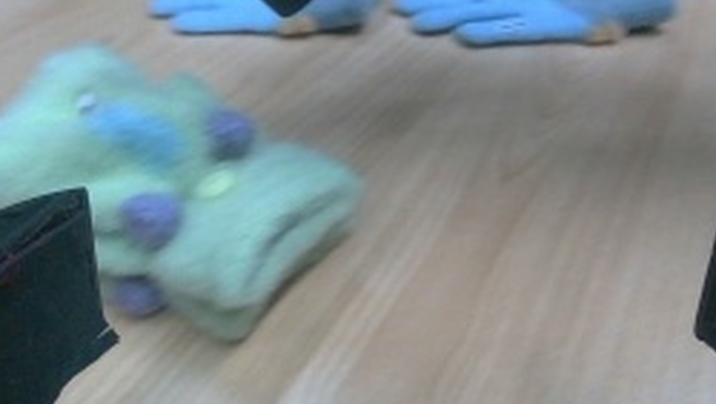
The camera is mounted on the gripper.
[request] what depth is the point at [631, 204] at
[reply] roughly 21.9 cm
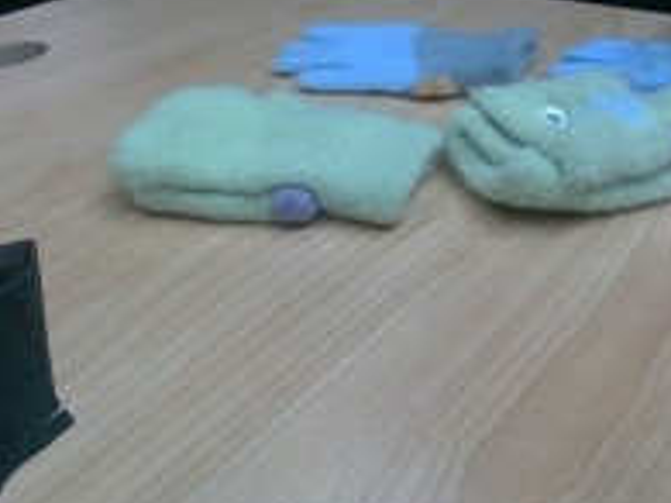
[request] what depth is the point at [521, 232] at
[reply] roughly 24.5 cm
